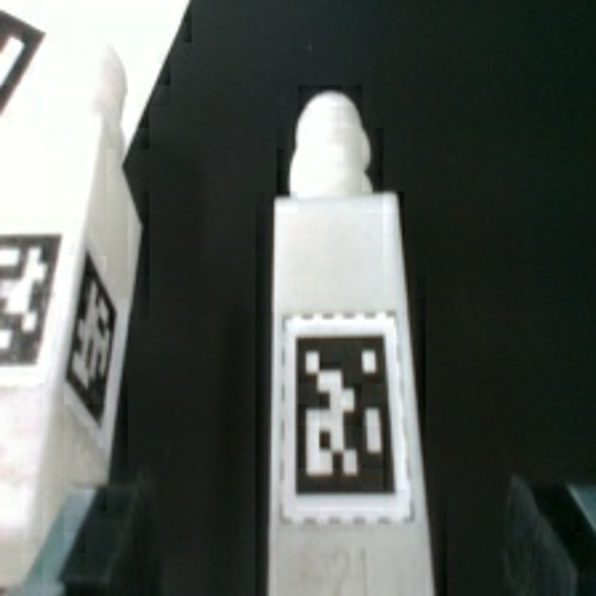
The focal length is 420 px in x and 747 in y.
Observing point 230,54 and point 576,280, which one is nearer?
point 576,280

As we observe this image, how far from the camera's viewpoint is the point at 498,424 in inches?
4.55

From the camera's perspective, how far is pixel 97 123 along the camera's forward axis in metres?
0.11

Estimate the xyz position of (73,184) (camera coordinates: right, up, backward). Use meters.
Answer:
(-0.058, 0.015, -0.106)

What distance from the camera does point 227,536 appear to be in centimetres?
10.8

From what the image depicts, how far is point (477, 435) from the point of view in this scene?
0.12 metres

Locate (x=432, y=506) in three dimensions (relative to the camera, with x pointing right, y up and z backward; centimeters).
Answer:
(3.4, -3.1, -10.9)

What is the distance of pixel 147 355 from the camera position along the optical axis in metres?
0.12

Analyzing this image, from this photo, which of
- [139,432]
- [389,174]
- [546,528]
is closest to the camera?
[546,528]

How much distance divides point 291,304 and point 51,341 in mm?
53

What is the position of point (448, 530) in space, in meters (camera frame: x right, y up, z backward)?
(0.037, -0.034, -0.108)

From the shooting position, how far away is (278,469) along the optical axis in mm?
85

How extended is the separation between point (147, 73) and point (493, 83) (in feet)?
0.42

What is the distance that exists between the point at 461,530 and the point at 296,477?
0.05 metres

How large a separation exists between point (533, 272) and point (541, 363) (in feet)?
0.06

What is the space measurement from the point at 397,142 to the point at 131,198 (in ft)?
0.29

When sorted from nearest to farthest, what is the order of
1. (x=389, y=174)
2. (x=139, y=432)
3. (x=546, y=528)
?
(x=546, y=528), (x=139, y=432), (x=389, y=174)

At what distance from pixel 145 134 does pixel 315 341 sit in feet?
0.29

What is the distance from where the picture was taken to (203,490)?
112 mm

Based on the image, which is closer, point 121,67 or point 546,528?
point 546,528

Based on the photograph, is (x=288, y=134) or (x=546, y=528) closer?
(x=546, y=528)

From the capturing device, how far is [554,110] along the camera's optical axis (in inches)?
5.84

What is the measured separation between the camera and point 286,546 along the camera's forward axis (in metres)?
0.08
